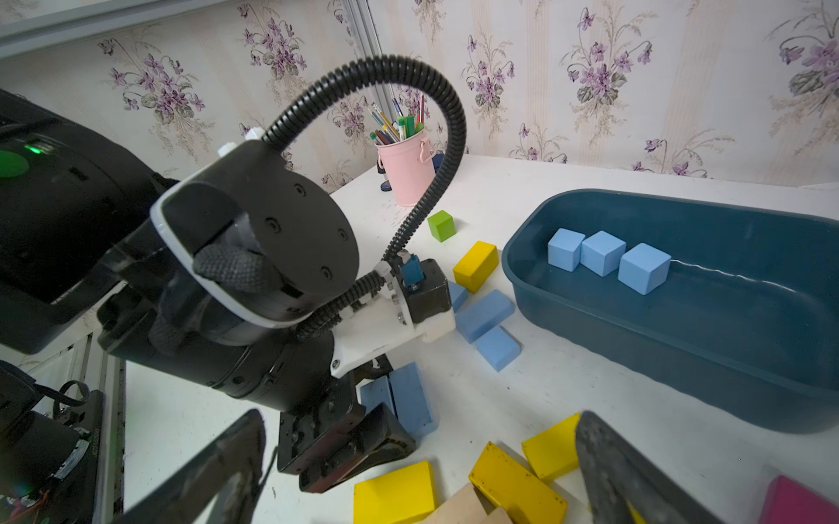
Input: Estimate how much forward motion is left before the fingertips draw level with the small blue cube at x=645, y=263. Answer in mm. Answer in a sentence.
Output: Counting only the direction the gripper points, the small blue cube at x=645, y=263 is ahead of the jaw tips by 196 mm.
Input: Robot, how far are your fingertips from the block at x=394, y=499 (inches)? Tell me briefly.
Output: The block at x=394, y=499 lies roughly 6.5 in from the fingertips.
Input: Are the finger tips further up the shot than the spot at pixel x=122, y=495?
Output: Yes.
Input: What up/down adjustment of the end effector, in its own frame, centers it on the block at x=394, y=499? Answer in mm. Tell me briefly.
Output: It's 154 mm down.
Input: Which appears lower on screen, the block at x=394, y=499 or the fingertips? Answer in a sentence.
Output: In the picture, the block at x=394, y=499 appears lower than the fingertips.
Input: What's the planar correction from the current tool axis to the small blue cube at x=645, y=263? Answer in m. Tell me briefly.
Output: You'd move 0.216 m right and 0.043 m down.
